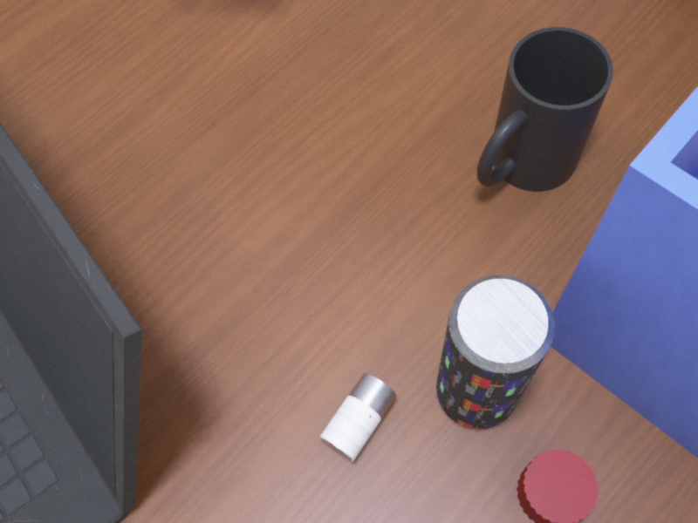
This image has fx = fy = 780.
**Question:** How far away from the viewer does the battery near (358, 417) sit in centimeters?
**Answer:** 48.3 cm.

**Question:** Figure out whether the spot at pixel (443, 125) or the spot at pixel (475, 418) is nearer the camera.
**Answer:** The spot at pixel (475, 418).

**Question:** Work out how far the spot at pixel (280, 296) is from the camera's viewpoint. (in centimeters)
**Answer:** 54.7 cm.

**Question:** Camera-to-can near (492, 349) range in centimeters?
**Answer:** 38.4 cm.

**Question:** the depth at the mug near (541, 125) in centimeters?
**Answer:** 49.8 cm.

